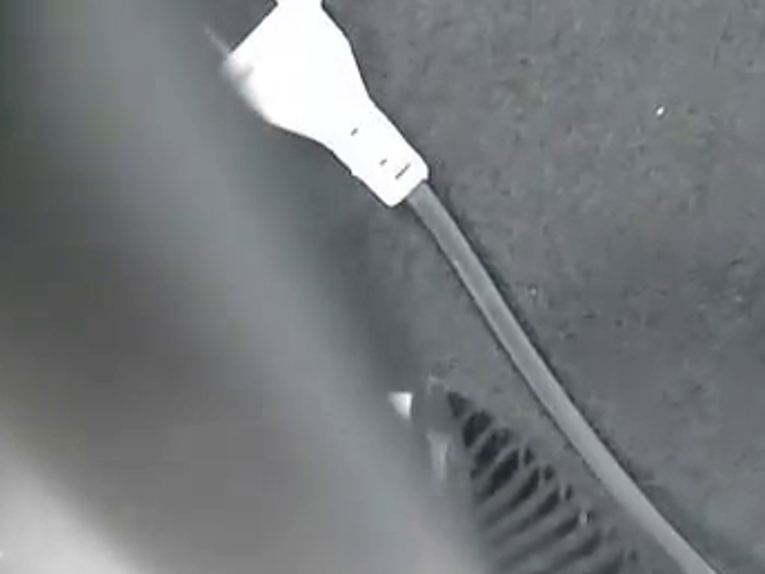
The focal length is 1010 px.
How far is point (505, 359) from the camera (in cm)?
18.6
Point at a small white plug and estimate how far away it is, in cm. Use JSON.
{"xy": [294, 70], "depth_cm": 17.6}
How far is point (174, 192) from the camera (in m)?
0.156
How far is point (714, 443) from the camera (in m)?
0.190
